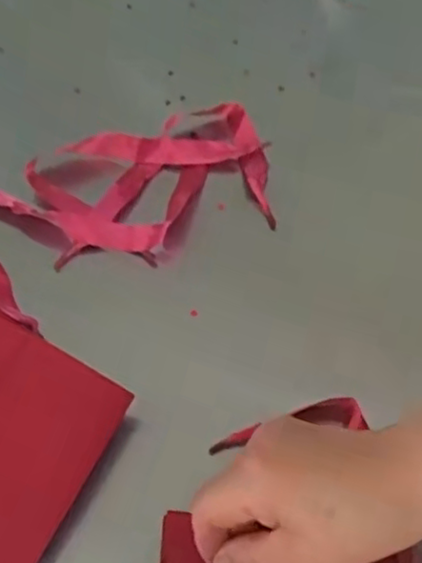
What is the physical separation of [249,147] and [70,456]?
28.5 cm

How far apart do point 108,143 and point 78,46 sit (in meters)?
0.263

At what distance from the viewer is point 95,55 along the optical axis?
2.522 ft

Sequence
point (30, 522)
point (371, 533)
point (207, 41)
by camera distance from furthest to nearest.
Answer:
point (207, 41), point (30, 522), point (371, 533)

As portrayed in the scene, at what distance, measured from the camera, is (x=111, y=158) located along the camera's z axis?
1.832 ft

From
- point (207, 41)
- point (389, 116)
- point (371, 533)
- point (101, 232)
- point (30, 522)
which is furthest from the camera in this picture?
point (207, 41)

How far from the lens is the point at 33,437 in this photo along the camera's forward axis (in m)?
0.391

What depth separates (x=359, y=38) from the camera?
631 mm

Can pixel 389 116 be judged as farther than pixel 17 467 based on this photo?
Yes

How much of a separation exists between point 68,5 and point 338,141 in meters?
0.359

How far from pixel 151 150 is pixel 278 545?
33.7 cm

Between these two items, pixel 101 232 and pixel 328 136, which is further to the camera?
pixel 328 136

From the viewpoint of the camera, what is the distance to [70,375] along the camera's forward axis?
1.329 ft

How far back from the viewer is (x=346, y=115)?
57.9 cm

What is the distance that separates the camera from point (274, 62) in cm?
61.8

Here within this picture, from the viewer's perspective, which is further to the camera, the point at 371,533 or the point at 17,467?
the point at 17,467

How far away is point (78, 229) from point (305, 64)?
26.4cm

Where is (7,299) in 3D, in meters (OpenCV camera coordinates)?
(-0.143, 0.013, 0.480)

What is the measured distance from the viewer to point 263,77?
608mm

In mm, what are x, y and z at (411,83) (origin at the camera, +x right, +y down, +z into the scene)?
(166, -162, 576)

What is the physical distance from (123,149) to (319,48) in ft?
0.706

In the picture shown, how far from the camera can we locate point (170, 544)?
1.123ft

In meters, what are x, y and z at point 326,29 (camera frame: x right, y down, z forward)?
(0.105, -0.229, 0.643)
